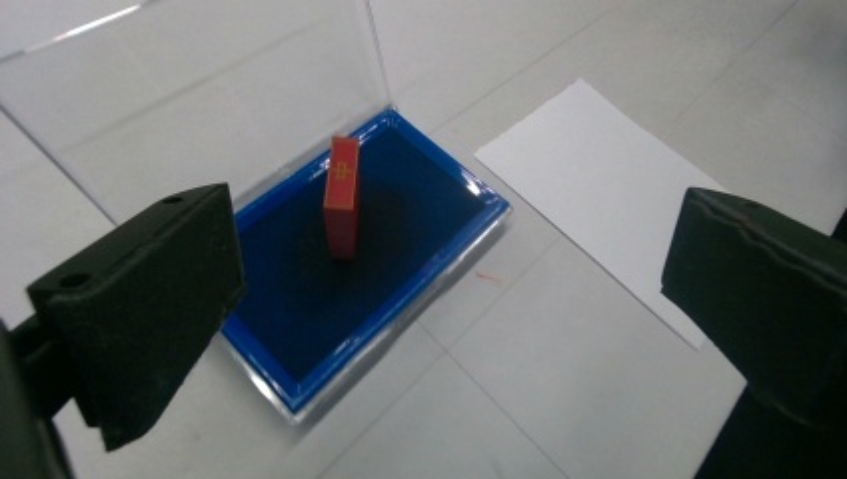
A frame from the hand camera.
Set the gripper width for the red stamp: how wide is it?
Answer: Around 0.012 m.
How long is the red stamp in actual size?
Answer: Around 0.050 m.
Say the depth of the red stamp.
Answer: Around 0.152 m.
